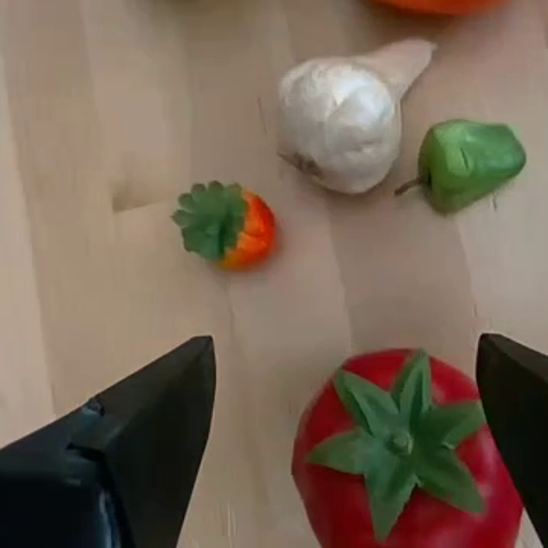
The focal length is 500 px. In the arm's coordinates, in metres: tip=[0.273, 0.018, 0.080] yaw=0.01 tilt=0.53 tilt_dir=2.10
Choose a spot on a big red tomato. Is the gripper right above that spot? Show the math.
Big red tomato: pixel (407, 448)
Where the gripper would land: (376, 349)
Error right in the picture ≈ 0.010 m
Error up in the picture ≈ -0.023 m
Picture right, in the arm's axes = (cos(yaw), sin(yaw)) = (cos(0.01), sin(0.01)) = (1.000, 0.010)
Picture up, in the arm's axes = (-sin(yaw), cos(yaw)) = (-0.010, 1.000)
Move = error right × picture right + error up × picture up = 0.010 × (1.000, 0.010) + (-0.023) × (-0.010, 1.000) = (0.010, -0.023) m
Goal = tip + move = (0.273, 0.018) + (0.010, -0.023) = (0.283, -0.005) m
Length of the move = √(0.010² + (-0.023)²) = 0.025 m
Lined up (within 0.02 m)? 0.025 ≥ 0.02, so no
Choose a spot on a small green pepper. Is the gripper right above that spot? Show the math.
Small green pepper: pixel (468, 159)
Where the gripper would land: (376, 349)
Error right in the picture ≈ 0.029 m
Error up in the picture ≈ 0.061 m
Picture right, in the arm's axes = (cos(yaw), sin(yaw)) = (cos(0.01), sin(0.01)) = (1.000, 0.010)
Picture up, in the arm's axes = (-sin(yaw), cos(yaw)) = (-0.010, 1.000)
Move = error right × picture right + error up × picture up = 0.029 × (1.000, 0.010) + 0.061 × (-0.010, 1.000) = (0.028, 0.061) m
Goal = tip + move = (0.273, 0.018) + (0.028, 0.061) = (0.301, 0.079) m
Length of the move = √(0.028² + 0.061²) = 0.067 m
Lined up (within 0.02 m)? 0.067 ≥ 0.02, so no
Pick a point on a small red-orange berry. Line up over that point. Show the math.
Small red-orange berry: pixel (227, 223)
Where the gripper would land: (376, 349)
Error right in the picture ≈ -0.054 m
Error up in the picture ≈ 0.044 m
Picture right, in the arm's axes = (cos(yaw), sin(yaw)) = (cos(0.01), sin(0.01)) = (1.000, 0.010)
Picture up, in the arm's axes = (-sin(yaw), cos(yaw)) = (-0.010, 1.000)
Move = error right × picture right + error up × picture up = -0.054 × (1.000, 0.010) + 0.044 × (-0.010, 1.000) = (-0.054, 0.043) m
Goal = tip + move = (0.273, 0.018) + (-0.054, 0.043) = (0.219, 0.061) m
Length of the move = √((-0.054)² + 0.043²) = 0.069 m
Already lined up (within 0.02 m)? 0.069 ≥ 0.02, so no
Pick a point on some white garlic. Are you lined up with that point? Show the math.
White garlic: pixel (338, 113)
Where the gripper would land: (376, 349)
Error right in the picture ≈ -0.010 m
Error up in the picture ≈ 0.073 m
Picture right, in the arm's axes = (cos(yaw), sin(yaw)) = (cos(0.01), sin(0.01)) = (1.000, 0.010)
Picture up, in the arm's axes = (-sin(yaw), cos(yaw)) = (-0.010, 1.000)
Move = error right × picture right + error up × picture up = -0.010 × (1.000, 0.010) + 0.073 × (-0.010, 1.000) = (-0.011, 0.073) m
Goal = tip + move = (0.273, 0.018) + (-0.011, 0.073) = (0.262, 0.091) m
Length of the move = √((-0.011)² + 0.073²) = 0.074 m
Lined up (within 0.02 m)? 0.074 ≥ 0.02, so no
